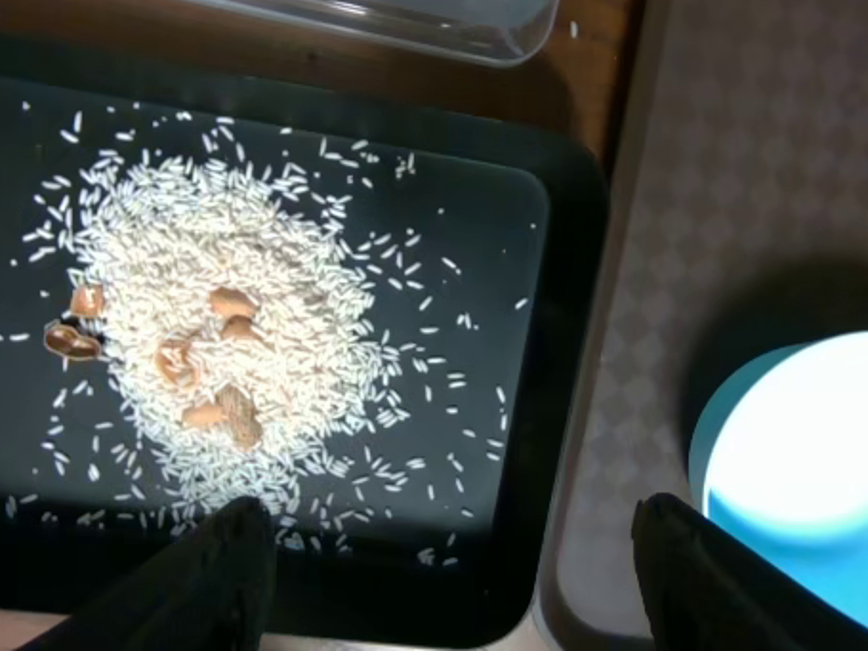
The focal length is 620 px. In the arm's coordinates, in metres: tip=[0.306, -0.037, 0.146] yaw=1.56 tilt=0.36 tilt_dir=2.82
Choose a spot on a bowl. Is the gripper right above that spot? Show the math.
Bowl: pixel (867, 472)
Going straight down, the gripper lands at: (403, 350)
Error right in the picture ≈ 0.196 m
Error up in the picture ≈ -0.053 m
Picture right, in the arm's axes = (cos(yaw), sin(yaw)) = (cos(1.56), sin(1.56)) = (0.011, 1.000)
Picture up, in the arm's axes = (-sin(yaw), cos(yaw)) = (-1.000, 0.011)
Move = error right * picture right + error up * picture up = 0.196 * (0.011, 1.000) + (-0.053) * (-1.000, 0.011) = (0.055, 0.195) m
Target = tip + move = (0.306, -0.037) + (0.055, 0.195) = (0.361, 0.158) m
Length of the move = sqrt(0.055^2 + 0.195^2) = 0.203 m
Lined up (within 0.02 m)? 0.203 >= 0.02, so no
